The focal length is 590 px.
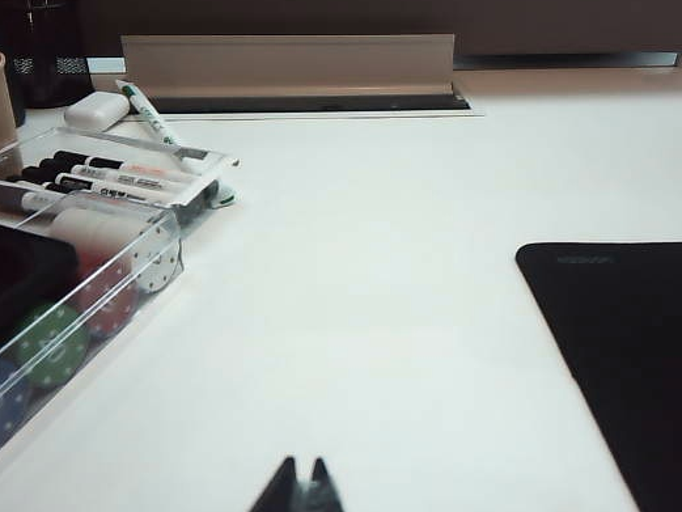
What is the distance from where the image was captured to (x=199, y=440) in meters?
0.269

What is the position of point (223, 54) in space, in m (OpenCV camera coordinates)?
(-0.128, -0.219, 0.648)

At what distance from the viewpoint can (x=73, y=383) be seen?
299 mm

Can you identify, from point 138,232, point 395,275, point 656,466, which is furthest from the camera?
point 395,275

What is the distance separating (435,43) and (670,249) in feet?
1.219

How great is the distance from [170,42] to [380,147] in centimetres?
27.3

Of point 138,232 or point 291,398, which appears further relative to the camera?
point 138,232

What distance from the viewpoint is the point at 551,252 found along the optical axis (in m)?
0.387

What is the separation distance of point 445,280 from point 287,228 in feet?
0.398

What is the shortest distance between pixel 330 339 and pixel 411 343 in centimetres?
4.4

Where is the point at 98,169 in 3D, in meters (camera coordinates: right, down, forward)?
(-0.182, -0.065, 0.454)

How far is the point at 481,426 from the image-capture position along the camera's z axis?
0.274 metres

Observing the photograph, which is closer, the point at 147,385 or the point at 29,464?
the point at 29,464

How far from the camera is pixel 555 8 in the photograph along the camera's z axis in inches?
26.73

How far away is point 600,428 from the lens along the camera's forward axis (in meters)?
0.272

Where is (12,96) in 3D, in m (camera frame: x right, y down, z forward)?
(-0.309, -0.151, 0.569)

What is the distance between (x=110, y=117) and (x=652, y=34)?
62.5cm

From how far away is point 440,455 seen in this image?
262mm

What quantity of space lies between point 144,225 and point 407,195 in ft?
0.669

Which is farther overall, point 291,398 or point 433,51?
point 433,51

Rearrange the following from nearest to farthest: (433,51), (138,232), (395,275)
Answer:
(138,232) < (395,275) < (433,51)

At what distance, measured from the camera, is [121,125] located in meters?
0.571

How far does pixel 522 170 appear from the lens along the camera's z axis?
496 mm
